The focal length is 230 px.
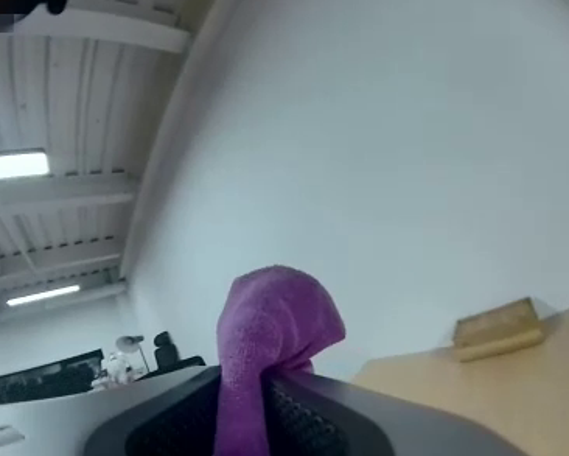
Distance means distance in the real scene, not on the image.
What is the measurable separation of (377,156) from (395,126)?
10.5 cm

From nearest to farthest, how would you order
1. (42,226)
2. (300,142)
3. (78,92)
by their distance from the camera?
(300,142) < (78,92) < (42,226)

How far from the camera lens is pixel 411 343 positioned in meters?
0.701

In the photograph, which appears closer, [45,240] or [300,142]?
[300,142]

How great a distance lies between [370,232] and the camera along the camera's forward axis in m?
0.772

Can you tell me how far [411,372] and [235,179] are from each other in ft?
3.522

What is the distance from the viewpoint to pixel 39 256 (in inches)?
82.40

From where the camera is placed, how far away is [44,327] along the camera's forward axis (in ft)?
7.750

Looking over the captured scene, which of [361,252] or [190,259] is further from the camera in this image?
[190,259]

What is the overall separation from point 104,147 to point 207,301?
62.51 inches

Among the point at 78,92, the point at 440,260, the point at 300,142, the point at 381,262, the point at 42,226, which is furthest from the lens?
the point at 42,226

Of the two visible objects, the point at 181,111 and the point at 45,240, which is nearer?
the point at 181,111

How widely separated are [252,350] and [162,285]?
239.6 cm

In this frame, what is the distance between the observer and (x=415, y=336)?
691 millimetres

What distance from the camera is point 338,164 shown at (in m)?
0.814

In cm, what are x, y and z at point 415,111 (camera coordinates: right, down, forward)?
(38.5, -33.9, 62.8)

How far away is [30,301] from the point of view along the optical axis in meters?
2.172

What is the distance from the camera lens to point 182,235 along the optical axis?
5.325 ft

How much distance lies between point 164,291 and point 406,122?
235.2 centimetres

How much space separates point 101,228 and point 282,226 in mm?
2855

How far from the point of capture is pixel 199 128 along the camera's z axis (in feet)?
4.277

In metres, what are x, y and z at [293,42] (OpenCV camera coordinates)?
(0.056, -0.740, 0.831)

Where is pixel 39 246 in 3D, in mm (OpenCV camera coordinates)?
(-3153, 169, 2086)
